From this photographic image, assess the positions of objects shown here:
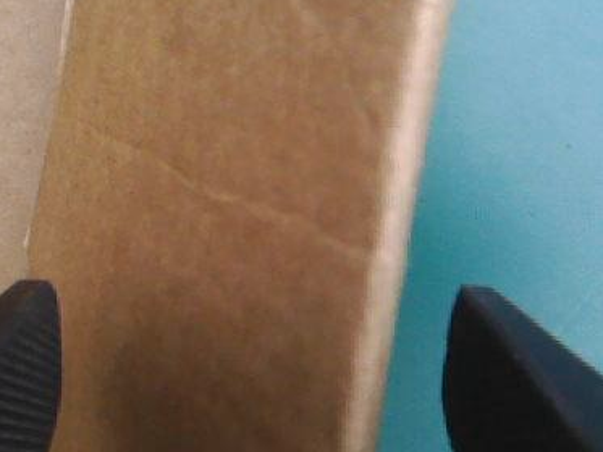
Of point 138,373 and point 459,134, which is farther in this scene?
point 459,134

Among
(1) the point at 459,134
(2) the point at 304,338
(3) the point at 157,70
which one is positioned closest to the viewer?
(2) the point at 304,338

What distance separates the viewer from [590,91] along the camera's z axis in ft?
0.59

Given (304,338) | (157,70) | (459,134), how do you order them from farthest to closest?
(459,134), (157,70), (304,338)

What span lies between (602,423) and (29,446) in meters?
0.07

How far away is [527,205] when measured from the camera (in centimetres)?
18.7

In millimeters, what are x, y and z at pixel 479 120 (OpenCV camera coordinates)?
(40, -24, 184)

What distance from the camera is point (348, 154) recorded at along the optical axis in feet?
0.29

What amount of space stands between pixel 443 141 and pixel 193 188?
88 mm

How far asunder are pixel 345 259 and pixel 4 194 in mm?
135

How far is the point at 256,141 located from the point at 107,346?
54 mm

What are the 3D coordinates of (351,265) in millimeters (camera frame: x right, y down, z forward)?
(5, 4, 86)

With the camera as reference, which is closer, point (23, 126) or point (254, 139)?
point (254, 139)

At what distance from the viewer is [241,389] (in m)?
0.10

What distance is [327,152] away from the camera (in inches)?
3.54

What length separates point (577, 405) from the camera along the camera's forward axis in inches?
3.58

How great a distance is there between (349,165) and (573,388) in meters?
0.04

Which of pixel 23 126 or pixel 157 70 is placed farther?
pixel 23 126

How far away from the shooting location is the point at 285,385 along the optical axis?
9.4cm

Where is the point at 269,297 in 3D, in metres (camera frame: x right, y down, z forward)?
(-0.004, 0.009, 0.097)

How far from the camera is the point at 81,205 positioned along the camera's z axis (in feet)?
0.51

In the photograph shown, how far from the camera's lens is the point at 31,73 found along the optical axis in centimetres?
19.1
